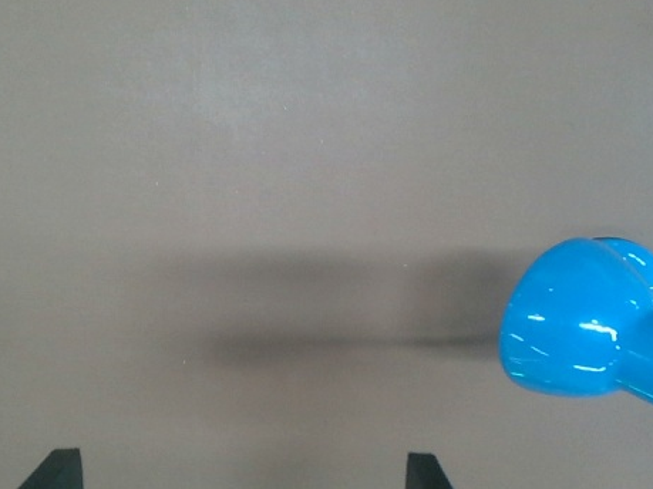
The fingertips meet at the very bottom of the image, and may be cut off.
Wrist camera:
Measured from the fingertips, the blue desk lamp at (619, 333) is 26.8 centimetres away.
